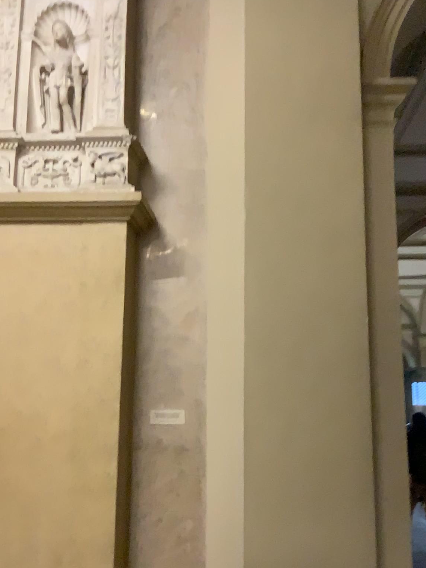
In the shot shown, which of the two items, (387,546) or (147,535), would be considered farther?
(147,535)

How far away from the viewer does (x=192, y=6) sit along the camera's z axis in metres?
3.36

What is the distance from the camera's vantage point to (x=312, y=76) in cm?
282

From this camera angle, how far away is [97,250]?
2.86m

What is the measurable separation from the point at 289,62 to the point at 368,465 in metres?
1.86

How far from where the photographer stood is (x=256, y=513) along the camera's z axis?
244cm

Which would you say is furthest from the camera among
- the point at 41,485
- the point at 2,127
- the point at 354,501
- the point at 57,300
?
the point at 2,127

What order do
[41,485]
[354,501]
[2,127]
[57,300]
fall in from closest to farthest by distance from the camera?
1. [354,501]
2. [41,485]
3. [57,300]
4. [2,127]

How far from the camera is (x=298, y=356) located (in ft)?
8.42

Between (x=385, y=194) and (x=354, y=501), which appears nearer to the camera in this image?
(x=354, y=501)

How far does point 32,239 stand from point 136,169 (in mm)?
675

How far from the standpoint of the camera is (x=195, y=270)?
3049mm

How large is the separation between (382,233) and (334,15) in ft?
3.51

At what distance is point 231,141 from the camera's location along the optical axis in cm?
301

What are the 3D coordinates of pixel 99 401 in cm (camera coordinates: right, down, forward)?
(-52, 54, 271)

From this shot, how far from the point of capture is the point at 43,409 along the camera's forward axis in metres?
2.72

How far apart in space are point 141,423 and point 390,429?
3.90 ft

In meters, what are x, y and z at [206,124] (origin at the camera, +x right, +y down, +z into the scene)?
(-0.04, -0.84, 3.17)

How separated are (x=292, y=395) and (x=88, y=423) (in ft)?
3.08

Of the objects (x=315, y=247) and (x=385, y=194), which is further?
(x=385, y=194)

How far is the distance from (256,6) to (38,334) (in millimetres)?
1884

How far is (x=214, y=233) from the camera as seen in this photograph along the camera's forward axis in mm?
2987

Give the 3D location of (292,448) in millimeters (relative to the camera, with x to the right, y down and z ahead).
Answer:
(338, 698, 2487)
